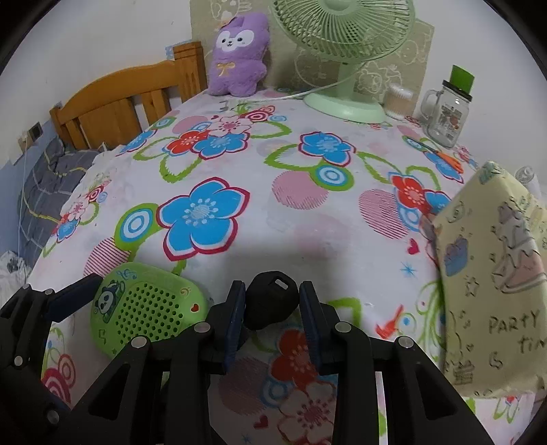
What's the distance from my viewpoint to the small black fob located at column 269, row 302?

~114mm

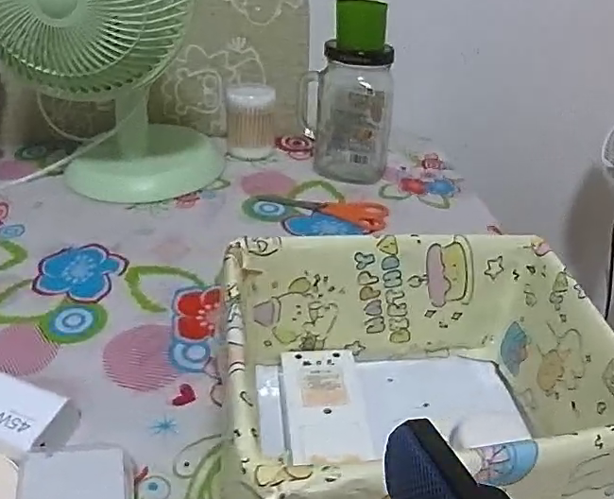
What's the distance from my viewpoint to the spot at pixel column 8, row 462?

~266mm

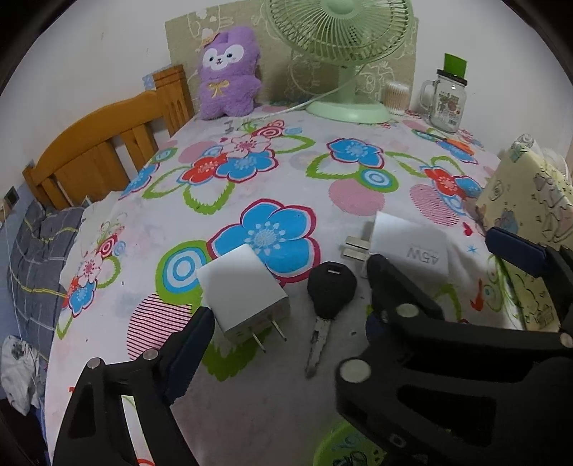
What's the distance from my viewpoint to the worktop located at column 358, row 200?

~190mm

